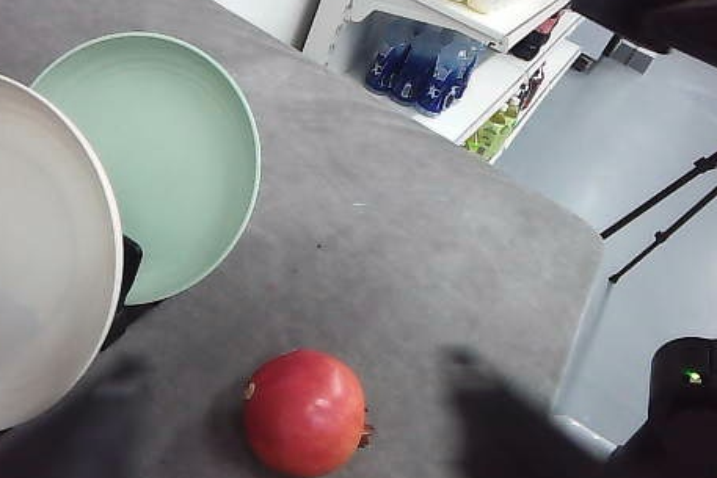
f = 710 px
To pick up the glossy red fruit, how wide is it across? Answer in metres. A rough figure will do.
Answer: 0.08 meters
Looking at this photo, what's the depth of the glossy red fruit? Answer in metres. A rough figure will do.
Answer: 0.45 meters
